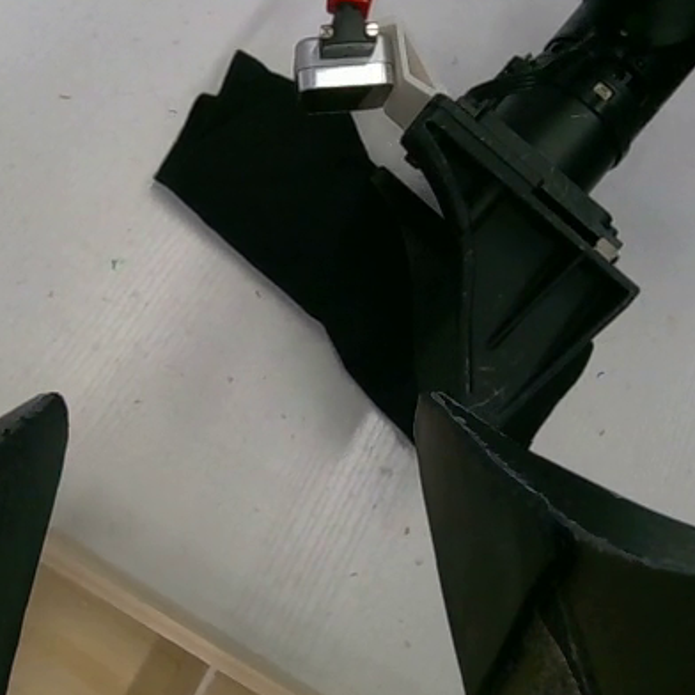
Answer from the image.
The side of the gripper that the black cloth at column 282, row 179 is on is the right.
Depth-wise, along the approach, the black cloth at column 282, row 179 lies in front of the fingers by 198 mm.
